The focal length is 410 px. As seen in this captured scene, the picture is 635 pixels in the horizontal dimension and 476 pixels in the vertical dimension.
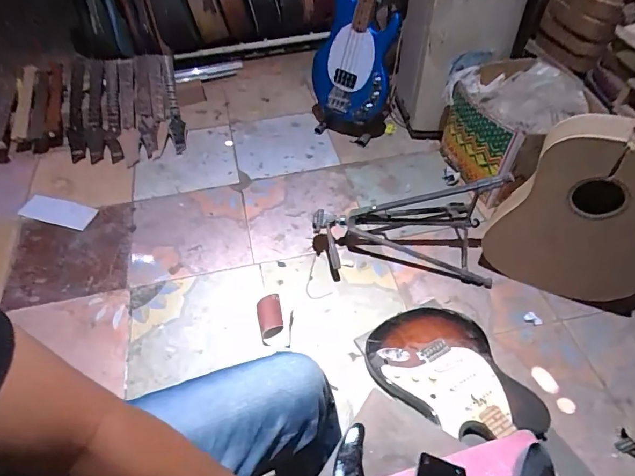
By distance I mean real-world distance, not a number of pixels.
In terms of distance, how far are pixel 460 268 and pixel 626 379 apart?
0.478 metres

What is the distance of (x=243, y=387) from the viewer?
0.508m

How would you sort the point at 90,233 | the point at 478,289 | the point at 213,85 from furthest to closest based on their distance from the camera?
the point at 213,85
the point at 90,233
the point at 478,289

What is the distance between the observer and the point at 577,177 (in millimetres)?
953

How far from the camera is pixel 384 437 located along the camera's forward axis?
58.6 cm

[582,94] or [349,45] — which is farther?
[349,45]

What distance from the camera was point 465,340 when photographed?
3.499 ft

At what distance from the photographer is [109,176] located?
159.6cm

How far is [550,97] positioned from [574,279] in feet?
1.880

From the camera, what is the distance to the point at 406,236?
1372mm

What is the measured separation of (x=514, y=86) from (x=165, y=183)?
1.268 metres

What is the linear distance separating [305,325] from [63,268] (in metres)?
0.829

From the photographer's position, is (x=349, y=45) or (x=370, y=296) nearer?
(x=370, y=296)

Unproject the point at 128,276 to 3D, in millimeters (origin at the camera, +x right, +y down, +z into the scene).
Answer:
(-609, 124, 1284)

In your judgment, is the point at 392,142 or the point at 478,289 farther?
the point at 392,142

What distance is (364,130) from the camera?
1.686 metres

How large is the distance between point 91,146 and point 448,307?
1.504 meters

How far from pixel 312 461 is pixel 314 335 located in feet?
1.490

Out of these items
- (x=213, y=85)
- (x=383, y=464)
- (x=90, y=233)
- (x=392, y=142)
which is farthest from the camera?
(x=213, y=85)

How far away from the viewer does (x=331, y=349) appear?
3.636 feet

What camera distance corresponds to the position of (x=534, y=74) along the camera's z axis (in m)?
1.389

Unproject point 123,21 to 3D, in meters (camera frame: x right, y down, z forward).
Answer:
(-0.992, -1.103, 2.117)

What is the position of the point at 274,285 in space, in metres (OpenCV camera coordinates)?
(-0.135, 0.149, 1.262)
